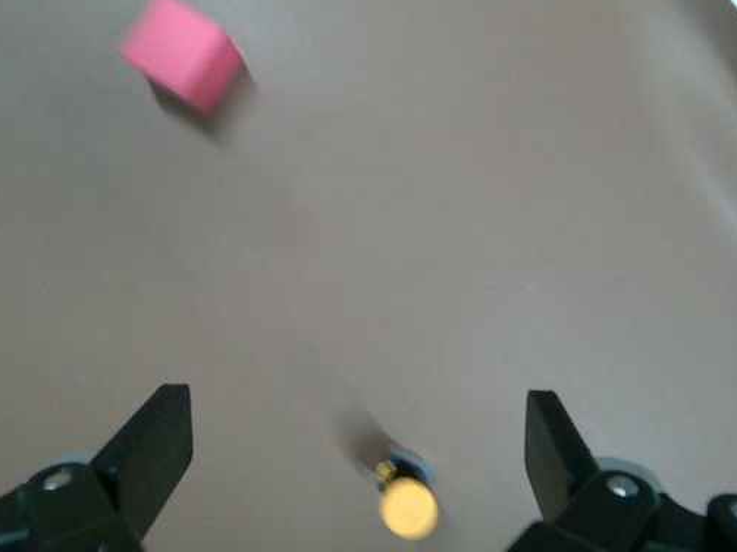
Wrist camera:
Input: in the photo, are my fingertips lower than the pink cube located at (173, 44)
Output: Yes.
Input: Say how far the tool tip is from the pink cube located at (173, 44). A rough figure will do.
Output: 36 centimeters.
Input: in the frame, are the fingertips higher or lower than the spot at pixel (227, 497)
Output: Higher.
